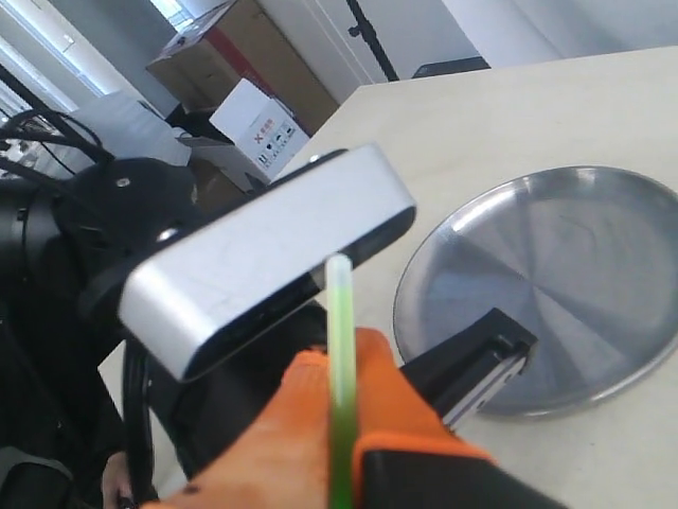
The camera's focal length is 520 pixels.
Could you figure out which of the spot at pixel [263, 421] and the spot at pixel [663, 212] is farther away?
spot at pixel [663, 212]

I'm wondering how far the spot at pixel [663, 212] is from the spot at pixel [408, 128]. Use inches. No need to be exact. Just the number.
17

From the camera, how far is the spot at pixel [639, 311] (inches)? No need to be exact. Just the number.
15

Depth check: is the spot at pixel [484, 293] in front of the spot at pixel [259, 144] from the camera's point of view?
yes

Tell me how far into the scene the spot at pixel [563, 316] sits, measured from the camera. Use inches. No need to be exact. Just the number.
16

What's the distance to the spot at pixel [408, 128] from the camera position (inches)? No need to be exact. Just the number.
31

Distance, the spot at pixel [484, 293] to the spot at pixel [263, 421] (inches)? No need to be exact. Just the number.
16

